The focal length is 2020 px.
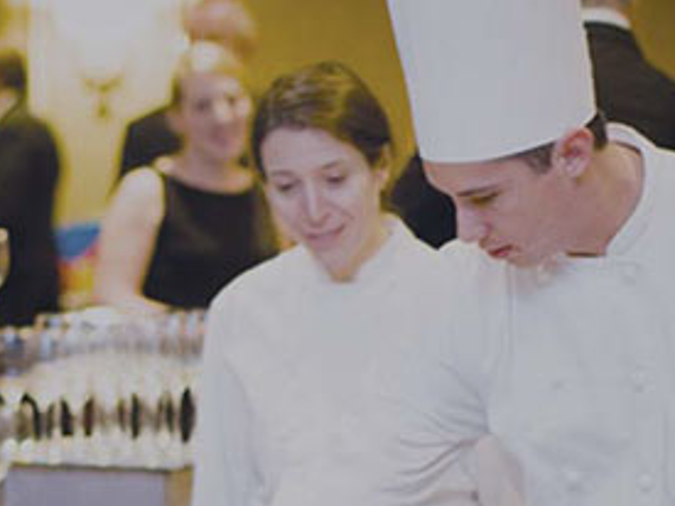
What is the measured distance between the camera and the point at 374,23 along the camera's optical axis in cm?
894

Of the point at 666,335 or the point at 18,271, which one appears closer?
the point at 666,335

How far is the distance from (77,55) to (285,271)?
20.3 ft

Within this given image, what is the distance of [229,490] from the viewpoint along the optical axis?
2.63 metres

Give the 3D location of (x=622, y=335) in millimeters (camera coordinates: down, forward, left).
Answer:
(78, 1925, -268)

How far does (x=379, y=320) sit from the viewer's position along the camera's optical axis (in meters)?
2.65

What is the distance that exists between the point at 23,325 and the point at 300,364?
2397 mm

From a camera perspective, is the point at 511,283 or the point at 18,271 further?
the point at 18,271

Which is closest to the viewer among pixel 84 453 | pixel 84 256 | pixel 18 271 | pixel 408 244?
pixel 408 244

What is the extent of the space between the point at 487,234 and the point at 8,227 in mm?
3777

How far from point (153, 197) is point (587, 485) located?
7.57 ft

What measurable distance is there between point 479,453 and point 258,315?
0.35 m

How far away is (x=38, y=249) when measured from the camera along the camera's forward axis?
5.28 metres

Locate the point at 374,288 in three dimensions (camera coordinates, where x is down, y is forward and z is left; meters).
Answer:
(0.05, 2.68, -0.05)

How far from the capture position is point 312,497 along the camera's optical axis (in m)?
1.98

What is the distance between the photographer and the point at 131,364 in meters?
3.30

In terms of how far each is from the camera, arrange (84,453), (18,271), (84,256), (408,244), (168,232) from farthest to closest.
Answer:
(84,256), (18,271), (168,232), (84,453), (408,244)

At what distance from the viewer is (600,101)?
2917 millimetres

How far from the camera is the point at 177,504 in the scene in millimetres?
3092

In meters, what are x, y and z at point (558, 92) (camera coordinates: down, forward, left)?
(-0.14, 1.84, -0.20)

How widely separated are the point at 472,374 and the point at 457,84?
319mm

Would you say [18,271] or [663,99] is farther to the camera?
[18,271]

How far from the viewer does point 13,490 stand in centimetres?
311
